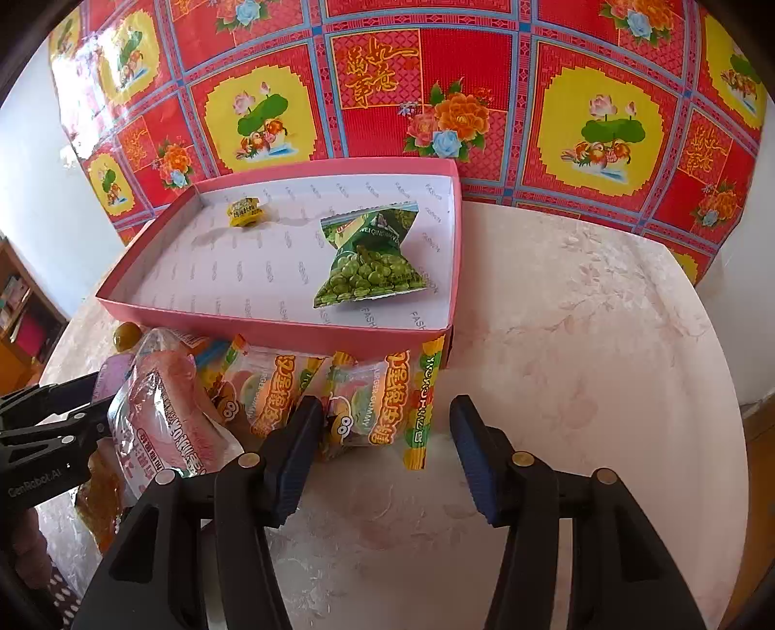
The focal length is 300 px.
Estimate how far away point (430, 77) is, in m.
0.159
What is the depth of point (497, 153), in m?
0.198
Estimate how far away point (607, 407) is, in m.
0.114
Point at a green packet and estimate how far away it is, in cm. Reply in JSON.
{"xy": [369, 267], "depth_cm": 14.5}
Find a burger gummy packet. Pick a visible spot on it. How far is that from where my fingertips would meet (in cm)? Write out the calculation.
Where the fingertips would meet: at (390, 407), depth ≈ 12.9 cm
Burger gummy packet: at (383, 399), depth ≈ 10.3 cm
Forward = object depth - fingertip depth = 10.3 - 12.9 = -2.6 cm
Right of the fingertips ≈ -0.3 cm
Down from the fingertips ≈ -1.0 cm
Total distance = √(forward² + right² + down²) = √((-2.6)² + (-0.3)² + (-1.0)²) = 2.8 cm
